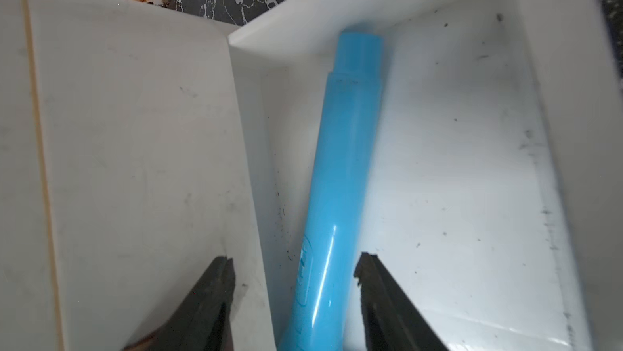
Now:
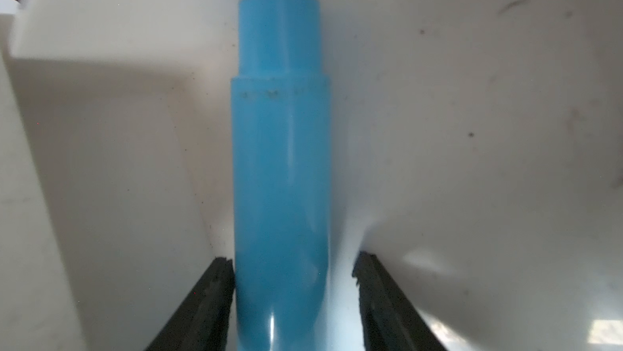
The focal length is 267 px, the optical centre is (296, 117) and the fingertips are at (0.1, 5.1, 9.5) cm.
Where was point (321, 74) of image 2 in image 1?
[376, 78]
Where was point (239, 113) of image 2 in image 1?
[331, 92]
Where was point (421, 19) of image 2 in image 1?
[435, 56]
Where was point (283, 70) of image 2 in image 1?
[359, 71]
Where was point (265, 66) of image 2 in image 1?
[349, 68]
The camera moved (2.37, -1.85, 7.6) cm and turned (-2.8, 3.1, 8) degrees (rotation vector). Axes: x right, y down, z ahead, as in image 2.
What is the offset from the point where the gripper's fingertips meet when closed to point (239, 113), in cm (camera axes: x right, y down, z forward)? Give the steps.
Same point in image 1: (331, 92)
Lens distortion: small
Corrected for the turn = (331, 92) rotated by (2.8, -3.1, -8) degrees = (312, 75)
Shift in x = 312 - 239 = 73 px
Pixels from centre = 312 - 296 = 16 px
Depth = (focal length * move right - pixels from centre * move ahead) / shift = (267 * 2.37 - 16 * 7.6) / 73 = (632.79 - 121.6) / 73 = 511.19 / 73 = 7.0 cm
Right of the camera = (x - centre x) * depth / focal length = (239 - 296) * 7.0 / 267 = -1.5 cm
Down from the camera = (y - centre y) * depth / focal length = (113 - 117) * 7.0 / 267 = -0.1 cm
Offset = (right, down, depth) - fingertips = (-1.5, -0.1, 7.0) - (0.1, 5.1, 9.5) = (-1.6, -5.2, -2.5) cm
Is that point where the fingertips would close? no
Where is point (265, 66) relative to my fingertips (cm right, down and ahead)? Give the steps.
Same point in image 1: (349, 68)
Lens distortion: small
Corrected for the turn = (349, 68) rotated by (2.8, -3.1, -8) degrees = (326, 49)
Shift in x = 326 - 265 = 61 px
Pixels from centre = 326 - 296 = 30 px
Depth = (focal length * move right - pixels from centre * move ahead) / shift = (267 * 2.37 - 30 * 7.6) / 61 = (632.79 - 228) / 61 = 404.79 / 61 = 6.6 cm
Right of the camera = (x - centre x) * depth / focal length = (265 - 296) * 6.6 / 267 = -0.8 cm
Down from the camera = (y - centre y) * depth / focal length = (66 - 117) * 6.6 / 267 = -1.3 cm
Offset = (right, down, depth) - fingertips = (-0.8, -1.3, 6.6) - (0.1, 5.1, 9.5) = (-0.9, -6.4, -2.9) cm
Is that point where the fingertips would close? no
